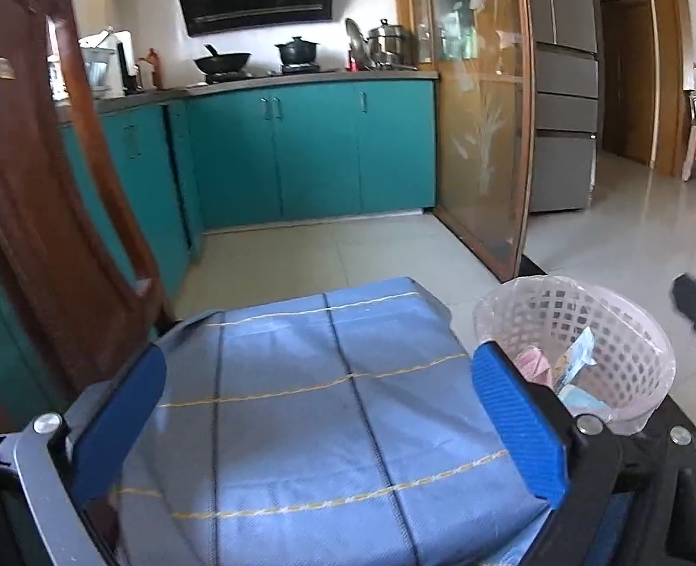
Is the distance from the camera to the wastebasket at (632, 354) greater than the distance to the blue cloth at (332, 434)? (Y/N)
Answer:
Y
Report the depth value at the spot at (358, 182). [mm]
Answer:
1881 millimetres from the camera.
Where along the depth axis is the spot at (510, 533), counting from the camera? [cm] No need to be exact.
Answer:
25 centimetres.
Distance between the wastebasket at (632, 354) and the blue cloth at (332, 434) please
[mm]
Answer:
424 millimetres
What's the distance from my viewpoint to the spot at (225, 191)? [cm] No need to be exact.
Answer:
Depth: 178 centimetres.
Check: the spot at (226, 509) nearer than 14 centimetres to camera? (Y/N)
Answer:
N
